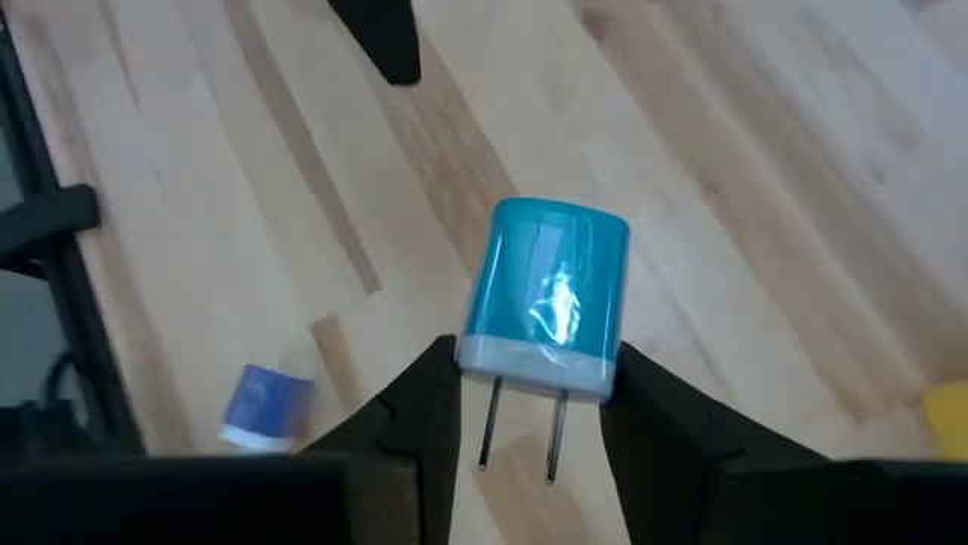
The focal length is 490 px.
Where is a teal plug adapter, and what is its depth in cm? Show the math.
Location: (548, 297)
Edges: (464, 324), (617, 355)
Apparent span = sqrt((617 - 464)**2 + (355 - 324)**2) = 156 px
True span ~ 2.6 cm
Depth = focal length * true span / apparent span = 490 * 2.6 / 156 = 8.2 cm
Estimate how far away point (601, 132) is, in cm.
27.9
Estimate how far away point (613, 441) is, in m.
0.092
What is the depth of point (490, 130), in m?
0.281
